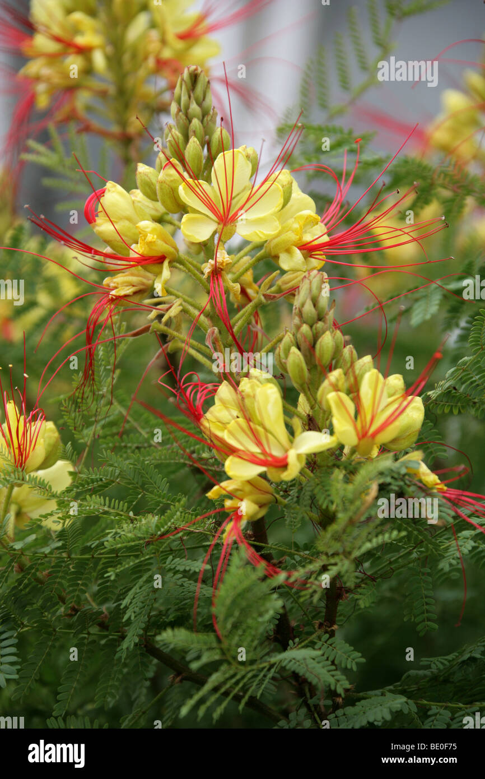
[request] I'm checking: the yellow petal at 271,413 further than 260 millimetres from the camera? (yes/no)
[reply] Yes.
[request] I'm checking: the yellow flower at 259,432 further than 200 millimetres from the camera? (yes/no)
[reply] Yes.
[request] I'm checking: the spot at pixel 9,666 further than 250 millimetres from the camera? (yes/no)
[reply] Yes.
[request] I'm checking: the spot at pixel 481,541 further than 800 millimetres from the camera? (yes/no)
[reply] No.
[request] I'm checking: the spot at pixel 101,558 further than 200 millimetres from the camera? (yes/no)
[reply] Yes.
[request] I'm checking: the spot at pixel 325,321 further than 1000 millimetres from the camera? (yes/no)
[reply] No.
